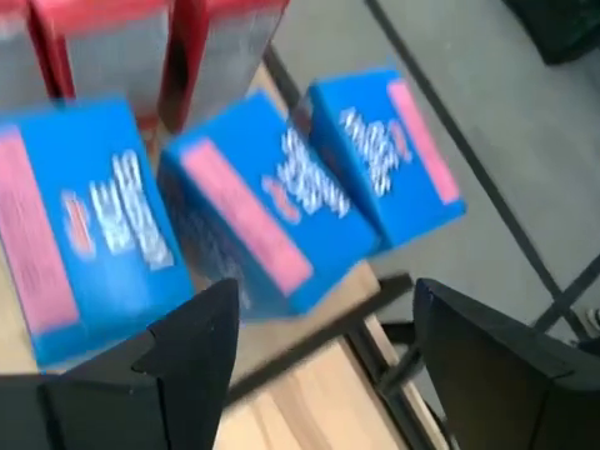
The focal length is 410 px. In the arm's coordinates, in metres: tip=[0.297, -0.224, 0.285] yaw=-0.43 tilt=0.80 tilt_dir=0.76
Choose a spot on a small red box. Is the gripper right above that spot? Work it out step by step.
Small red box: pixel (106, 35)
Spot straight below the gripper: (303, 308)
Offset right in the picture ≈ -0.070 m
Offset up in the picture ≈ 0.083 m
Picture right, in the arm's axes = (cos(yaw), sin(yaw)) = (cos(-0.43), sin(-0.43)) = (0.909, -0.417)
Picture up, in the arm's axes = (-sin(yaw), cos(yaw)) = (0.417, 0.909)
Move = offset right · picture right + offset up · picture up = -0.070 · (0.909, -0.417) + 0.083 · (0.417, 0.909) = (-0.029, 0.105) m
Goal = tip + move = (0.297, -0.224) + (-0.029, 0.105) = (0.268, -0.119) m
Distance to move = √((-0.029)² + 0.105²) = 0.109 m
Lined up (within 0.02 m)? 0.109 ≥ 0.02, so no
